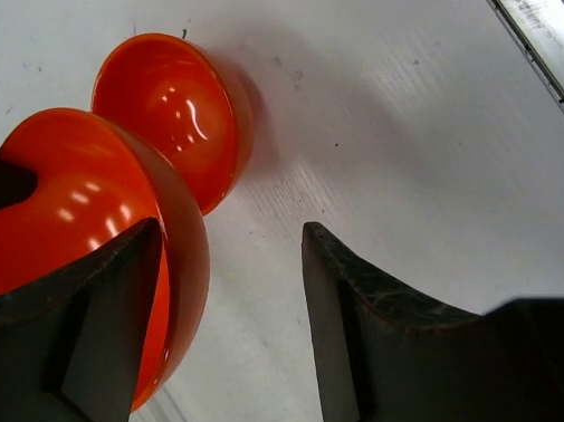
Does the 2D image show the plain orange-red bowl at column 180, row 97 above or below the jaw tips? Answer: above
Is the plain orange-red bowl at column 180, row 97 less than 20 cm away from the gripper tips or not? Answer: yes
